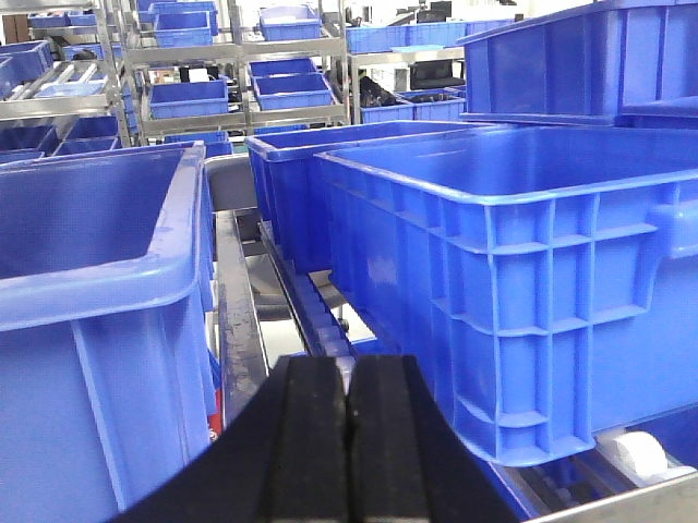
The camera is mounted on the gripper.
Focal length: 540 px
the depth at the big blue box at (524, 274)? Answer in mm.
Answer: Around 295 mm.
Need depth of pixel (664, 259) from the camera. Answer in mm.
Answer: Around 316 mm.
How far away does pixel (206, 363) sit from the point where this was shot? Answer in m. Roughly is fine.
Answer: Around 0.28 m.
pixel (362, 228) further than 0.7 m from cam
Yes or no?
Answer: No.
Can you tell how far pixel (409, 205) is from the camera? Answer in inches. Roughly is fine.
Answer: Around 15 in.
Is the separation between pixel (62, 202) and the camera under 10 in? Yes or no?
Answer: No.
